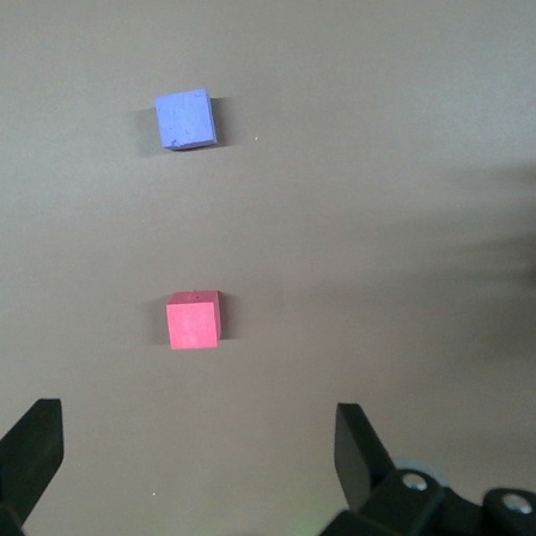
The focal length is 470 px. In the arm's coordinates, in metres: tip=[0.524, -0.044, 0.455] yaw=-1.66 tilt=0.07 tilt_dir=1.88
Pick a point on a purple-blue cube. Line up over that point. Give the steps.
Purple-blue cube: at (186, 120)
Spot straight below the gripper: (242, 261)
Offset right in the image ~ -0.059 m
Offset up in the image ~ 0.174 m
Image right, in the arm's axes = (cos(yaw), sin(yaw)) = (cos(-1.66), sin(-1.66)) = (-0.089, -0.996)
Image up, in the arm's axes = (-sin(yaw), cos(yaw)) = (0.996, -0.089)
Move = offset right * image right + offset up * image up = -0.059 * (-0.089, -0.996) + 0.174 * (0.996, -0.089) = (0.179, 0.043) m
Target = tip + move = (0.524, -0.044) + (0.179, 0.043) = (0.703, -0.001) m
Distance to move = sqrt(0.179**2 + 0.043**2) = 0.184 m
Already lined up (within 0.02 m)? 0.184 >= 0.02, so no
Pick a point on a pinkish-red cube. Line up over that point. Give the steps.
Pinkish-red cube: at (194, 309)
Spot straight below the gripper: (242, 261)
Offset right in the image ~ -0.058 m
Offset up in the image ~ -0.050 m
Image right, in the arm's axes = (cos(yaw), sin(yaw)) = (cos(-1.66), sin(-1.66)) = (-0.089, -0.996)
Image up, in the arm's axes = (-sin(yaw), cos(yaw)) = (0.996, -0.089)
Move = offset right * image right + offset up * image up = -0.058 * (-0.089, -0.996) + (-0.050) * (0.996, -0.089) = (-0.045, 0.062) m
Target = tip + move = (0.524, -0.044) + (-0.045, 0.062) = (0.479, 0.018) m
Distance to move = sqrt((-0.045)**2 + 0.062**2) = 0.077 m
Already lined up (within 0.02 m)? 0.077 >= 0.02, so no
